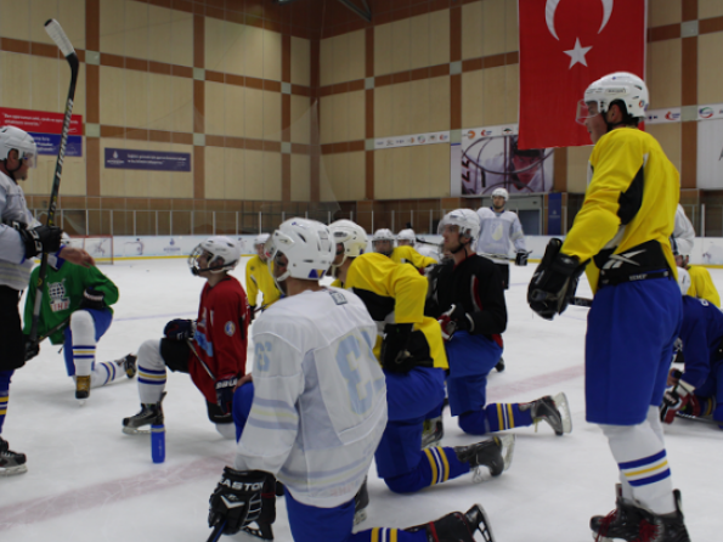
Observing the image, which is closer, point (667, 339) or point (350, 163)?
point (667, 339)

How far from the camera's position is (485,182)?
2371 cm

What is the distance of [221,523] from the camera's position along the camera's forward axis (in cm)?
195

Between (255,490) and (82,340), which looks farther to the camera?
(82,340)

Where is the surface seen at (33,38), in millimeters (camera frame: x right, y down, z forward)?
(-10412, -7381, 21869)

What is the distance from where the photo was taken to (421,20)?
25379 mm

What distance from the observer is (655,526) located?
2304 millimetres

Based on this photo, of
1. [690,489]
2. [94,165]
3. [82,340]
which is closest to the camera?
[690,489]

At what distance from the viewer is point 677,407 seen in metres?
3.90

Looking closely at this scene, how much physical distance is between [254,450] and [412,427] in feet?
3.40

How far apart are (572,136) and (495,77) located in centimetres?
527

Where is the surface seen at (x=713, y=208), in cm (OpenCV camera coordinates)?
(1000, -177, 1944)

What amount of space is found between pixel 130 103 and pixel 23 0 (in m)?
4.32

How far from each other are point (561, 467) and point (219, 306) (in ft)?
6.30

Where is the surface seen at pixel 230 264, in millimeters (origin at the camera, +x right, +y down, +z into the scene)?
(-729, -37, 3804)

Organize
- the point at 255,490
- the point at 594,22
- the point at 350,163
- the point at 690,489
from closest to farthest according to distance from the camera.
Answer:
the point at 255,490
the point at 690,489
the point at 594,22
the point at 350,163

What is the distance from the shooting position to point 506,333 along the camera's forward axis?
7.32 m

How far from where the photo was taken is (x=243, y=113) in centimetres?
2641

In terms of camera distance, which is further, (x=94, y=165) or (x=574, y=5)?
(x=94, y=165)

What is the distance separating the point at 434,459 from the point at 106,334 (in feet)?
16.8

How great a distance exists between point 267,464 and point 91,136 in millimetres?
23220

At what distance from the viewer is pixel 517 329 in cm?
760

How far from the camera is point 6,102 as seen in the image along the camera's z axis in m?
21.2
